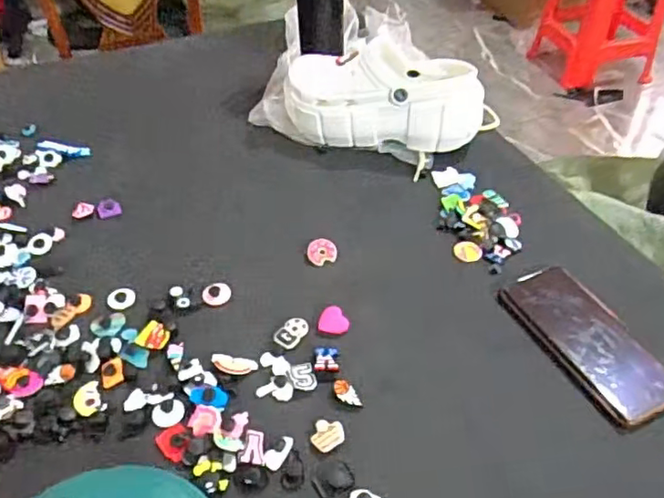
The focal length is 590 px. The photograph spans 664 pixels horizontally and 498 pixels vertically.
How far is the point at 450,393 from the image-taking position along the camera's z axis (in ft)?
1.651

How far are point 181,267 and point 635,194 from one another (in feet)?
2.690

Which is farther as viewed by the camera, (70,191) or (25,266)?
(70,191)

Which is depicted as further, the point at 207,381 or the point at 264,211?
the point at 264,211

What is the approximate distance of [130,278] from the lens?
1.911 feet

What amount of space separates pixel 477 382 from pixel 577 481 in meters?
0.104

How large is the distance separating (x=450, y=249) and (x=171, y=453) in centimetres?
32.9

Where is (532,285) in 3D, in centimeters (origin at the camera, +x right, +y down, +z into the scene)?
(18.9, 3.5, 55.9)

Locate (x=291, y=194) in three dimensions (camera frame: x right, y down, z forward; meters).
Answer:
(-0.047, -0.063, 0.690)

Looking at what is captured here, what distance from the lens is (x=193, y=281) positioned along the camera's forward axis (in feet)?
1.919

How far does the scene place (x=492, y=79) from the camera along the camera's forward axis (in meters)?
2.470

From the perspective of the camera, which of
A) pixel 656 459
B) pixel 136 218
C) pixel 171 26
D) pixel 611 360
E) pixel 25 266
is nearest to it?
pixel 656 459

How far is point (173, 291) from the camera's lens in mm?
564

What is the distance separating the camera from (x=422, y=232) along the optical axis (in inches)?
24.73

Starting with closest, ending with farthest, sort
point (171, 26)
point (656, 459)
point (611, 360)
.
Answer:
point (656, 459), point (611, 360), point (171, 26)

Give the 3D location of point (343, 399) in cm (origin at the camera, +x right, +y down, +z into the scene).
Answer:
(0.9, 12.1, 47.5)

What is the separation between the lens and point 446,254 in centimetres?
60.3

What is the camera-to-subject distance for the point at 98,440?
1.505 ft

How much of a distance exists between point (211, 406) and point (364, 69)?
0.429 meters

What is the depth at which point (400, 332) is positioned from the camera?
0.547 meters

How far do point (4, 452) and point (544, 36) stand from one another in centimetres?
261.1

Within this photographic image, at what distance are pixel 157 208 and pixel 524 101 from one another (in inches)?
81.45

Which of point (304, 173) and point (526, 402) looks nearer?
point (526, 402)
